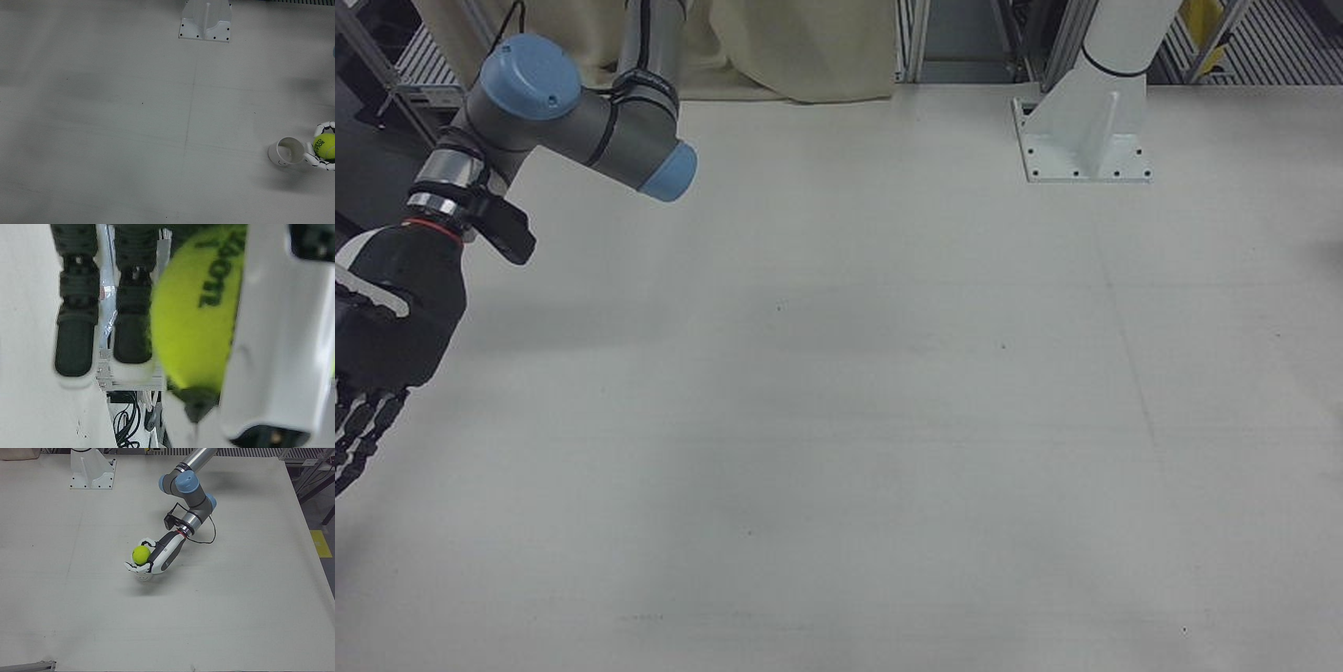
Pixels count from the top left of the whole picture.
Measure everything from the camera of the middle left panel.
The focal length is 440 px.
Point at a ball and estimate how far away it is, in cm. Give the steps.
Pixel: (199, 316)
Edge pixels: (184, 388), (204, 230)
Span in pixels = √((204 - 184)² + (388 - 230)²) = 159 px
Real span ≈ 4.1 cm
Distance from the camera = focal length × real span / span in pixels = 440 × 4.1 / 159 = 11.3 cm
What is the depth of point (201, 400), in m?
0.11
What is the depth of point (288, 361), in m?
0.08
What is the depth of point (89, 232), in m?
0.16
